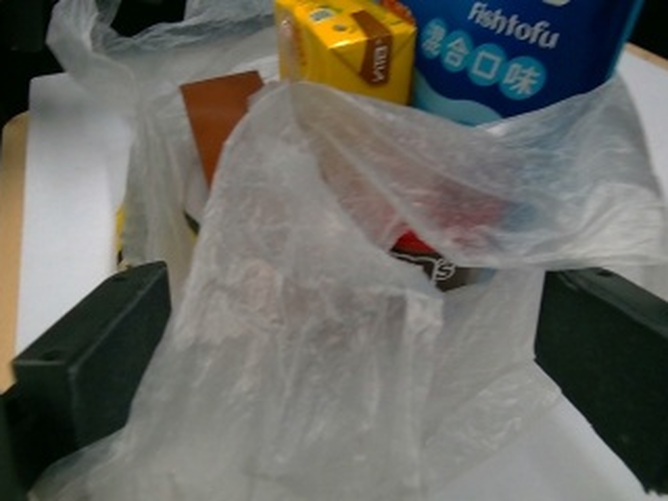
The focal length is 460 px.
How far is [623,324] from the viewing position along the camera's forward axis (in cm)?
7.3

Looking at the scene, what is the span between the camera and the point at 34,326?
0.212 metres

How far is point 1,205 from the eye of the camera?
299 millimetres

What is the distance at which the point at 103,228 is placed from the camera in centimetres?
26.0

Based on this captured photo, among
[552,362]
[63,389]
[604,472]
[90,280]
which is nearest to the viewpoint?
[63,389]

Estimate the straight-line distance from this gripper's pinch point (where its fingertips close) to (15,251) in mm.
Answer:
244

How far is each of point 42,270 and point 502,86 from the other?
24.2 cm

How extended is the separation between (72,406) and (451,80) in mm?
183

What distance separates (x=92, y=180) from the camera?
0.951 feet

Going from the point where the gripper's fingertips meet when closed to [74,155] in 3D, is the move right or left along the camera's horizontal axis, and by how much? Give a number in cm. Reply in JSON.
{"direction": "left", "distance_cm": 18.5}

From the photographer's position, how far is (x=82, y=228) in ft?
0.852

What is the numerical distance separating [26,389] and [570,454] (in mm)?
186

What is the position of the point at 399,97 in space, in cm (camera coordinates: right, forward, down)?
(2.9, 20.4, -6.9)

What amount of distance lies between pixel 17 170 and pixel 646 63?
1.681ft

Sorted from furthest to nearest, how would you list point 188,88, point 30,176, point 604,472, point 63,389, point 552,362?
point 30,176, point 188,88, point 604,472, point 552,362, point 63,389

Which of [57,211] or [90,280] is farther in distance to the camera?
[57,211]

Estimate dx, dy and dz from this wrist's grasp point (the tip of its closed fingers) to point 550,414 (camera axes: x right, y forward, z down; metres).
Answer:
(0.083, 0.074, 0.060)

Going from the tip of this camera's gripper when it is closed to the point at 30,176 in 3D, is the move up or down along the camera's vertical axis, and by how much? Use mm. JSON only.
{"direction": "up", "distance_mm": 56}

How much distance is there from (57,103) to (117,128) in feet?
0.231

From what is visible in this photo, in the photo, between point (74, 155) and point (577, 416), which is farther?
point (74, 155)

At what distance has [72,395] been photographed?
0.059 metres

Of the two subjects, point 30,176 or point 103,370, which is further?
point 30,176

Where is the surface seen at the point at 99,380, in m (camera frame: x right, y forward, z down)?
(-0.034, 0.064, 0.019)

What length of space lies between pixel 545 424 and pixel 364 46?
0.547 feet

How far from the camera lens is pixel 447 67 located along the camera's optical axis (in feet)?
0.632

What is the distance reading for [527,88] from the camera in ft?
0.559

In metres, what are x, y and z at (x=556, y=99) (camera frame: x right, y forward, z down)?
(0.080, 0.166, -0.055)
